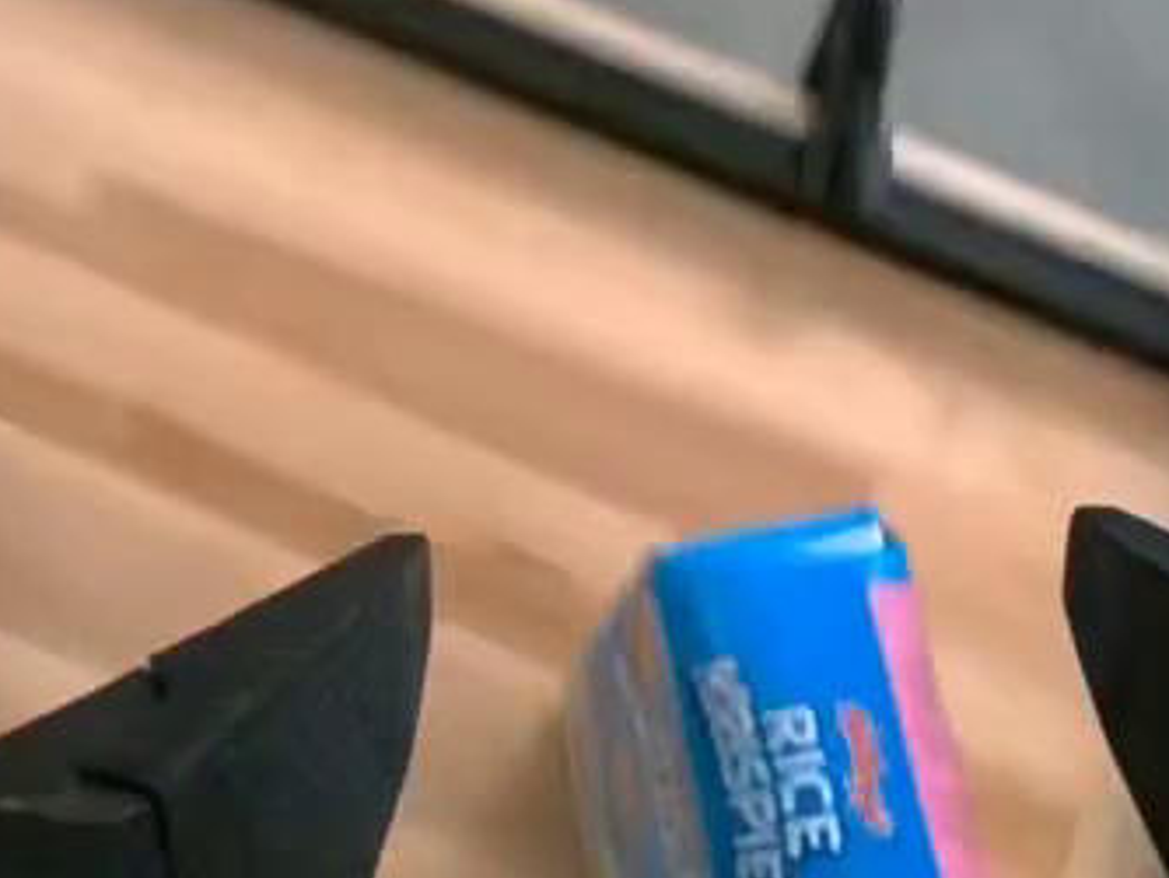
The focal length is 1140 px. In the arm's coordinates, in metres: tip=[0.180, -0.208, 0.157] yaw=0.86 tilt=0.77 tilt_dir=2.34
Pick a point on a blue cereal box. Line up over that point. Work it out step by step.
Blue cereal box: at (785, 764)
Spot straight below the gripper: (694, 637)
Offset right in the image ≈ 0.012 m
Offset up in the image ≈ -0.016 m
Image right, in the arm's axes = (cos(yaw), sin(yaw)) = (cos(0.86), sin(0.86)) = (0.652, 0.758)
Image up, in the arm's axes = (-sin(yaw), cos(yaw)) = (-0.758, 0.652)
Move = offset right · image right + offset up · image up = 0.012 · (0.652, 0.758) + (-0.016) · (-0.758, 0.652) = (0.020, -0.001) m
Target = tip + move = (0.180, -0.208) + (0.020, -0.001) = (0.200, -0.209) m
Length of the move = √(0.020² + (-0.001)²) = 0.02002 m
Already lined up (within 0.02 m)? 0.02002 ≥ 0.02, so no
